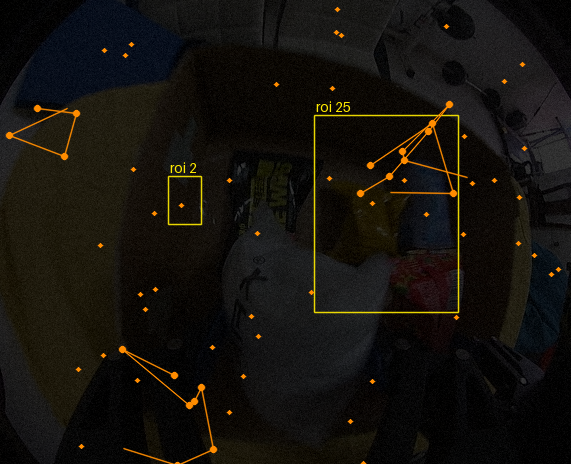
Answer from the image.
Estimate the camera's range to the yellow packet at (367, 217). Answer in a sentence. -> The yellow packet at (367, 217) appears at a camera distance of 176mm.
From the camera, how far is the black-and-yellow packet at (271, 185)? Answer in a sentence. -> The distance from the camera to the black-and-yellow packet at (271, 185) is 173mm.
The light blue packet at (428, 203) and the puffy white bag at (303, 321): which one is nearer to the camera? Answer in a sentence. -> Checking the light blue packet at (428, 203) against the puffy white bag at (303, 321), the one with less depth is the puffy white bag.
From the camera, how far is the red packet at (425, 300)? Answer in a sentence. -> Along the camera's viewing axis, the red packet at (425, 300) is 113mm out.
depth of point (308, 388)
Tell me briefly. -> Point (308, 388) is at a depth of 78mm.
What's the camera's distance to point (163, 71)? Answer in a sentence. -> Relative to the camera, point (163, 71) sits at a depth of 367mm.
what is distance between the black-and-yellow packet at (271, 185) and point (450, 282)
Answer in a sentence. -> distance from the black-and-yellow packet at (271, 185) to point (450, 282) is roughly 155mm
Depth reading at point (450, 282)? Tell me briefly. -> The depth of point (450, 282) is 117mm.
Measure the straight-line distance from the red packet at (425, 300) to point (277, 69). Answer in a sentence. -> The direct distance between the red packet at (425, 300) and point (277, 69) works out to 181mm.
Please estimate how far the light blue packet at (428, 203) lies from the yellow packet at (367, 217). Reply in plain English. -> Straight-line distance, the light blue packet at (428, 203) to the yellow packet at (367, 217): 74mm.
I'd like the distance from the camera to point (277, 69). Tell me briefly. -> In this image, the depth of point (277, 69) is roughly 116mm.
